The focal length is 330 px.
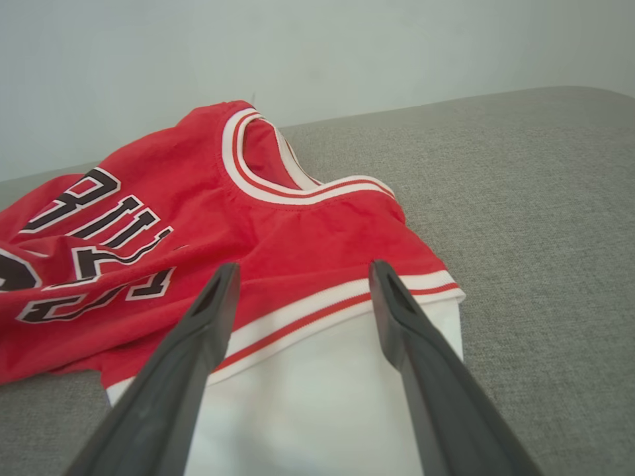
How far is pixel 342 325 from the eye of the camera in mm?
133

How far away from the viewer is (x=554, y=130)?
10.57 inches

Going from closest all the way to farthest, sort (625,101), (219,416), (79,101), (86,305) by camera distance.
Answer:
(219,416) < (86,305) < (625,101) < (79,101)

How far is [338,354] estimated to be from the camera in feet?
0.415

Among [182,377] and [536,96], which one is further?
[536,96]

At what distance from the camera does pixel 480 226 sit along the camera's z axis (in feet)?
0.592

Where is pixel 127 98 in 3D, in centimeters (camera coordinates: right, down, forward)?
(-29.1, -21.5, 51.3)

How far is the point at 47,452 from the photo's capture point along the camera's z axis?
123 mm

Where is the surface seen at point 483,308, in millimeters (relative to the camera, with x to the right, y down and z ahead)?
(73, 31, 140)

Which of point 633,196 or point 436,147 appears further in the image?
point 436,147

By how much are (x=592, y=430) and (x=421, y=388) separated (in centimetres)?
8.3

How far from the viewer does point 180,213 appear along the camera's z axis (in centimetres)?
21.0

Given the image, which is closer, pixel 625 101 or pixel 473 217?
pixel 473 217

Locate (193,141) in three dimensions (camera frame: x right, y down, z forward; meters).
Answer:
(-0.088, -0.069, 0.238)

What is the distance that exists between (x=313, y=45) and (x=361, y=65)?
7.2 cm

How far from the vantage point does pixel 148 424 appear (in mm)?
58

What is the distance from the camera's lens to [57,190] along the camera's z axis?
20.5cm

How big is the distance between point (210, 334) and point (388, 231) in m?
0.107

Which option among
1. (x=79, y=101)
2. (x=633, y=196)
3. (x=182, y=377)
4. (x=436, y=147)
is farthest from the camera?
(x=79, y=101)

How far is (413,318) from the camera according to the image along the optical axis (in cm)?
8.2

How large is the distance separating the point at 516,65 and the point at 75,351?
590mm

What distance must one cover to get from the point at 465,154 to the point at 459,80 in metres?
0.301

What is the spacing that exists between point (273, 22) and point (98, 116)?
1.030ft
